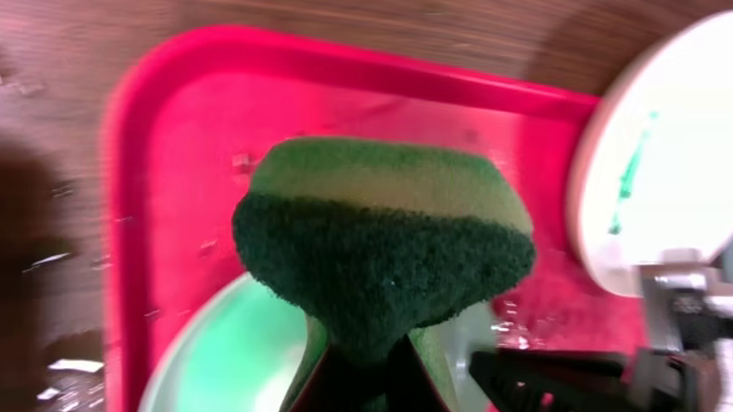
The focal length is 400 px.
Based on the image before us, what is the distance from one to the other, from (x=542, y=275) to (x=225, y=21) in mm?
235

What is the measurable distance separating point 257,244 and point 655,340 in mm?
177

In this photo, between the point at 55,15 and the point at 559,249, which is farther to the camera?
the point at 559,249

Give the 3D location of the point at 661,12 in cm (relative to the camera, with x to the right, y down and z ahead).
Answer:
(19.5, -12.8, 25.5)

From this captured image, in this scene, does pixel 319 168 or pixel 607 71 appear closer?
pixel 319 168

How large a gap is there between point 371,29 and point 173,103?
9.3 cm

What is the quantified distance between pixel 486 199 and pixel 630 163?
23.0cm

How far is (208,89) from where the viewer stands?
6.32 inches

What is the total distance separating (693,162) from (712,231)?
61 millimetres

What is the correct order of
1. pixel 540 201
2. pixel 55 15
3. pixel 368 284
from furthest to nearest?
pixel 540 201, pixel 55 15, pixel 368 284

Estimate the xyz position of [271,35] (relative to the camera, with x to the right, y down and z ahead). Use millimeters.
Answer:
(-36, -65, 151)

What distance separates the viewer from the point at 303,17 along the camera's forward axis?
17.2 centimetres

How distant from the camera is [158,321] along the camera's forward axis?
0.173 metres

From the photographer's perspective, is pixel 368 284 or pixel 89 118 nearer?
pixel 368 284

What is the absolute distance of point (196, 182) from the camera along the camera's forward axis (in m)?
0.167

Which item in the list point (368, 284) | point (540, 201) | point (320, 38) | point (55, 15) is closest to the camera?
point (368, 284)

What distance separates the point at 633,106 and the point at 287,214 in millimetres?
243

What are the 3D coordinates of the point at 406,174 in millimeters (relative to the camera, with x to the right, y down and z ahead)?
(8, -6, 75)

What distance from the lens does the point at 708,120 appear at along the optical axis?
263 millimetres

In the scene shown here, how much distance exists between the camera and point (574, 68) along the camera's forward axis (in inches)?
9.30

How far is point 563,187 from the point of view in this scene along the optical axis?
25.0 centimetres

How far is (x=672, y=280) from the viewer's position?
0.158 meters

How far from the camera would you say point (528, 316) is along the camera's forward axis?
0.865 ft
